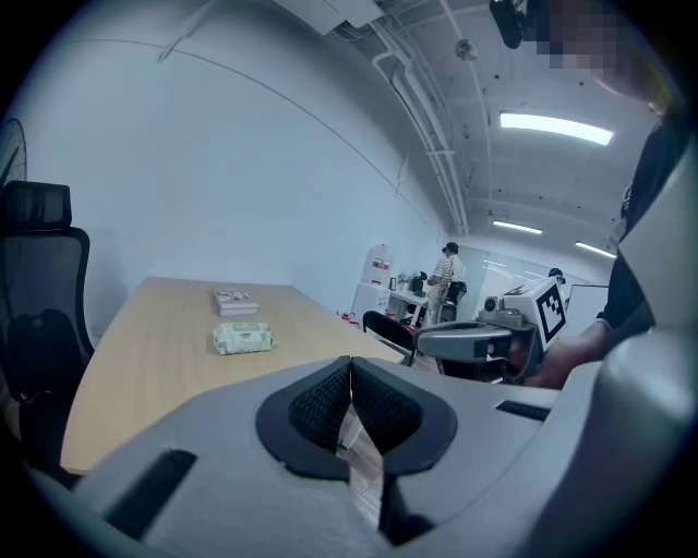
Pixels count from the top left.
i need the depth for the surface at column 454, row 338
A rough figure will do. 15 cm.
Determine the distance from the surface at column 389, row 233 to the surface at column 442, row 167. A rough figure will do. 139 cm.
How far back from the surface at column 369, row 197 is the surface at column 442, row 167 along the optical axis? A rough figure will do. 30 cm.
